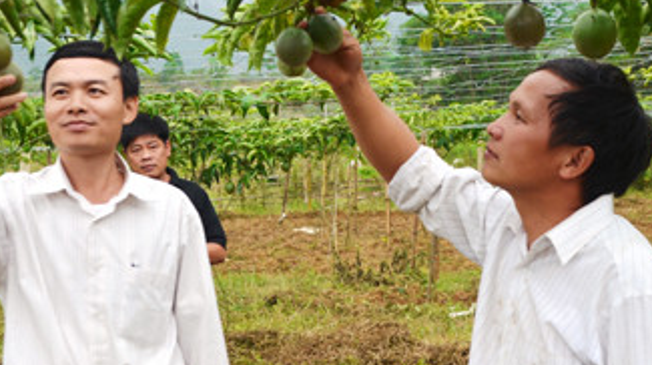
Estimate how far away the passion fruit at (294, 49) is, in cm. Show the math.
Endpoints: (293, 26), (293, 66)
Actual span ≈ 6.3 cm
Apparent span = 66 − 26 = 40 px
Focal length ≈ 840 px
Depth = focal length × actual span ÷ apparent span = 840 × 6.3 ÷ 40 = 132.3 cm
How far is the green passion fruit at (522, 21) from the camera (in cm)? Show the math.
Endpoints: (524, 0), (524, 49)
Actual span ≈ 8.0 cm
Apparent span = 49 − 0 = 49 px
Depth = focal length × actual span ÷ apparent span = 840 × 8.0 ÷ 49 = 137.1 cm
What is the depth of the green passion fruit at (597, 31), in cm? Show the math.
Endpoints: (594, 8), (594, 59)
Actual span ≈ 8.1 cm
Apparent span = 59 − 8 = 51 px
Depth = focal length × actual span ÷ apparent span = 840 × 8.1 ÷ 51 = 133.4 cm
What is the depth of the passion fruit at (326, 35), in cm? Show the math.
Endpoints: (324, 12), (324, 54)
Actual span ≈ 6.8 cm
Apparent span = 54 − 12 = 42 px
Depth = focal length × actual span ÷ apparent span = 840 × 6.8 ÷ 42 = 136.0 cm
